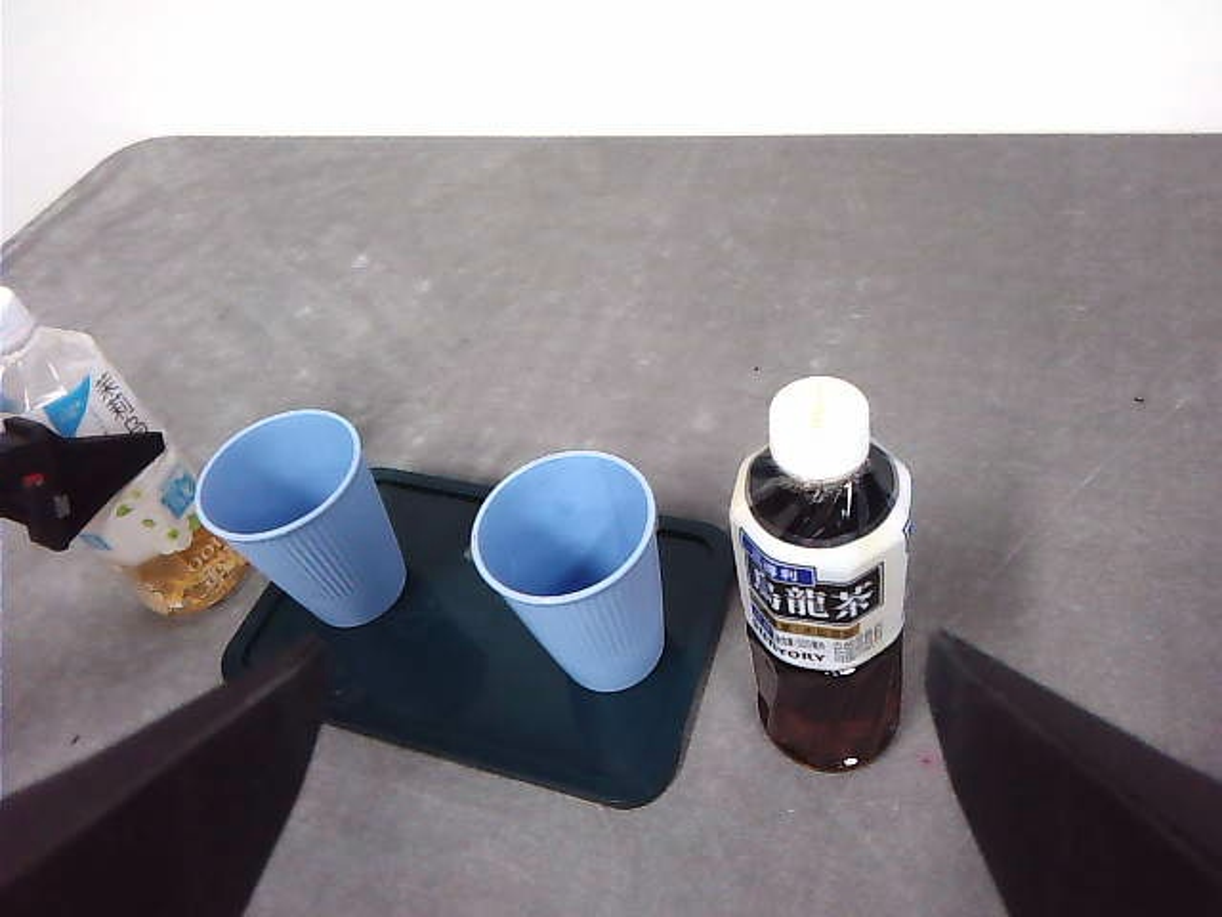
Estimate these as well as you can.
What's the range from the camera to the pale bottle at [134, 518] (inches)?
17.6 in.
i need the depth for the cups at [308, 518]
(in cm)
40.4 cm.
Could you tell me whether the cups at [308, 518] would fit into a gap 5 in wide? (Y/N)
Y.
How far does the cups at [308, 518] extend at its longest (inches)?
4.7 in.
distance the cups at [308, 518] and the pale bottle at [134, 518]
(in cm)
11.4 cm.
